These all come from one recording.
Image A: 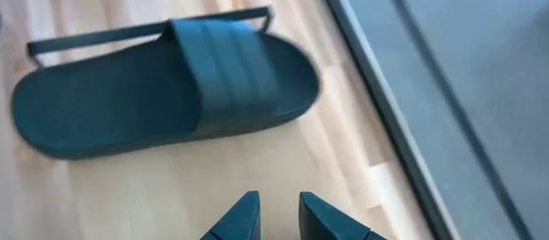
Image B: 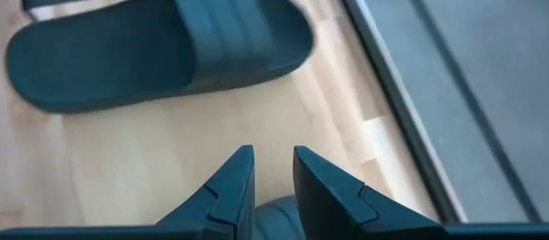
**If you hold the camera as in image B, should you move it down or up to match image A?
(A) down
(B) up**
B

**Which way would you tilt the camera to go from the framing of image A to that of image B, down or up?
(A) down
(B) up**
A

